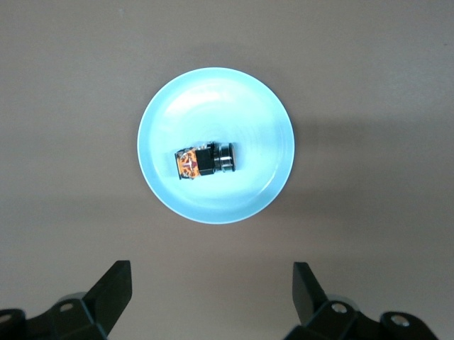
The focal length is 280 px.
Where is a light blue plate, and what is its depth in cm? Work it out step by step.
Position in the image: (221, 105)
Endpoints: (137, 145), (294, 145)
Apparent span = 294 − 137 = 157 px
Physical span ≈ 18.4 cm
Distance = focal length × physical span ÷ apparent span = 280 × 18.4 ÷ 157 = 32.8 cm
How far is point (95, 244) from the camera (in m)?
0.38
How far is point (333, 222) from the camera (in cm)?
35.7
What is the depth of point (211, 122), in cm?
33.1
